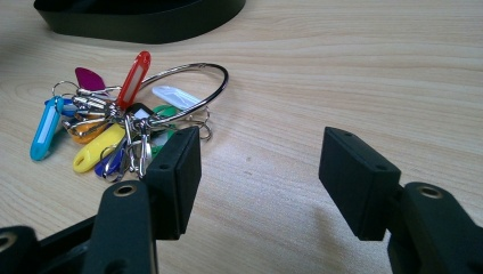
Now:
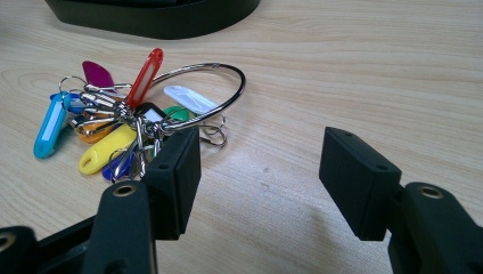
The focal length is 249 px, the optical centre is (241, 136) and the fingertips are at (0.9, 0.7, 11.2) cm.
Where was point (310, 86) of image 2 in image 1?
[291, 79]
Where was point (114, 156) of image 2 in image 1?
[105, 154]
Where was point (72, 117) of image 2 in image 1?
[65, 119]
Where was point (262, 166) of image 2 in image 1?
[246, 155]
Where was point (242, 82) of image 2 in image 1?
[225, 79]
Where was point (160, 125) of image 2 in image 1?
[146, 121]
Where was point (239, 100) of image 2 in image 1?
[222, 95]
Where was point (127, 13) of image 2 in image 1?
[116, 20]
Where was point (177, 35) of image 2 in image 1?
[165, 39]
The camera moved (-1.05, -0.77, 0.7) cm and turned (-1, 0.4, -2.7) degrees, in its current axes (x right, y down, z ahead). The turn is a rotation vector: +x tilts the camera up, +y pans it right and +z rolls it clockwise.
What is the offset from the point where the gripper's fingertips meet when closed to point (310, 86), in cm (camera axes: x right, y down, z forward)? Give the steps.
Match in image 1: (291, 79)
Lens distortion: small
With the camera's turn undone = (291, 79) rotated by (1, -0.4, 2.7) degrees = (292, 77)
Parallax in x = 292 − 310 = -18 px
Pixels from centre = 292 − 241 = 51 px
Depth = (focal length × move right − pixels from centre × move ahead) / parallax = (249 × (-1.05) − 51 × 0.7) / (-18) = (-261.45 − 35.7) / (-18) = -297.15 / (-18) = 16.5 cm
Right of the camera = (x − centre x) × depth / focal length = (310 − 241) × 16.5 / 249 = 4.6 cm
Down from the camera = (y − centre y) × depth / focal length = (86 − 136) × 16.5 / 249 = -3.3 cm
Offset = (right, down, depth) − fingertips = (4.6, -3.3, 16.5) − (0.9, 0.7, 11.2) = (3.7, -4.0, 5.3) cm
Between the fingers? no
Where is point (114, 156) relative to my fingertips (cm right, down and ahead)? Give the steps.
Match in image 1: (105, 154)
Lens distortion: small
With the camera's turn undone = (105, 154) rotated by (1, -0.4, 2.7) degrees = (102, 143)
Parallax in y = 143 − 156 = -13 px
Pixels from centre = 143 − 136 = 7 px
Depth = (focal length × move down − pixels from centre × move ahead) / parallax = (249 × (-0.77) − 7 × 0.7) / (-13) = (-191.73 − 4.9) / (-13) = -196.63 / (-13) = 15.1 cm
Right of the camera = (x − centre x) × depth / focal length = (114 − 241) × 15.1 / 249 = -7.7 cm
Down from the camera = (y − centre y) × depth / focal length = (156 − 136) × 15.1 / 249 = 1.2 cm
Offset = (right, down, depth) − fingertips = (-7.7, 1.2, 15.1) − (0.9, 0.7, 11.2) = (-8.6, 0.5, 3.9) cm
Between the fingers? no
